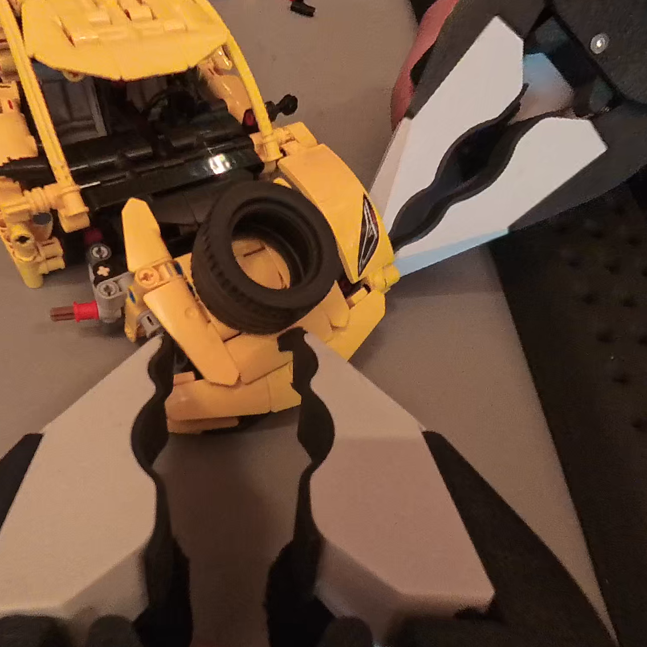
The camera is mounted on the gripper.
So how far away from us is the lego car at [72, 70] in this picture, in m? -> Roughly 0.136 m
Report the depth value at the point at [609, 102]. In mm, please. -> Roughly 201 mm
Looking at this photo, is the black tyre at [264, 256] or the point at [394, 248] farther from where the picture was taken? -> The point at [394, 248]
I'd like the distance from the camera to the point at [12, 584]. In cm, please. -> Roughly 5.3 cm
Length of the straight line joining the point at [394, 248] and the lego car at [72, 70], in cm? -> Roughly 13.1 cm
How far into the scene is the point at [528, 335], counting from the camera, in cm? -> Roughly 24.9 cm
